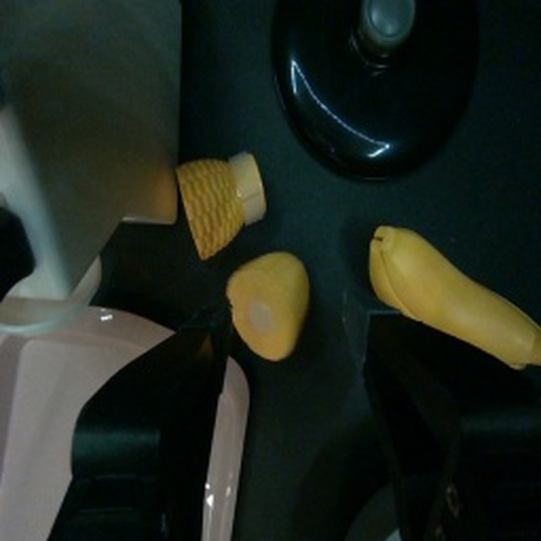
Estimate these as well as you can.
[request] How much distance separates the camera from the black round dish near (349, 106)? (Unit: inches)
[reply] Maybe 7.6in.
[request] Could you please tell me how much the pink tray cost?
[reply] Sorry, the photo can't show that.
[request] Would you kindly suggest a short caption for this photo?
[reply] Robot gripper above toy food and kitchenware
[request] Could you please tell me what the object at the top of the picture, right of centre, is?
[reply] It looks like a shiny black pot lid with a knob on top.
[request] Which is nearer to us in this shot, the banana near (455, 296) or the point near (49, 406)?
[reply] Should be the banana.
